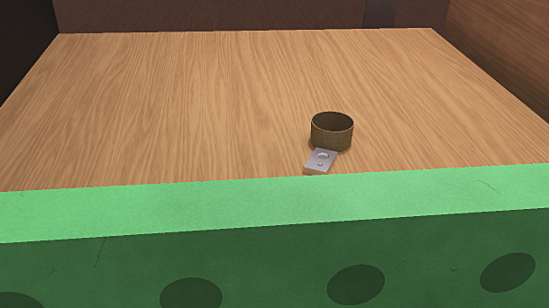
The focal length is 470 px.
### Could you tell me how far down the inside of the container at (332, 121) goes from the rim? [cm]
3.9

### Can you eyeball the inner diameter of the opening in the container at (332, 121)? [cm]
7.0

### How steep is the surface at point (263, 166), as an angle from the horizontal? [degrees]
0

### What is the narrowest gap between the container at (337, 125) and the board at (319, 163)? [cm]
0.7

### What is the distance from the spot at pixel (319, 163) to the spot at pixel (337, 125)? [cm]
12.2

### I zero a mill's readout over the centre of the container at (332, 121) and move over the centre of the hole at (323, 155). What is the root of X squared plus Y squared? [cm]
6.5

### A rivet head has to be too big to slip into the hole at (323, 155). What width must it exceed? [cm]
1.9

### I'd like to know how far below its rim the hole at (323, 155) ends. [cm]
0.5

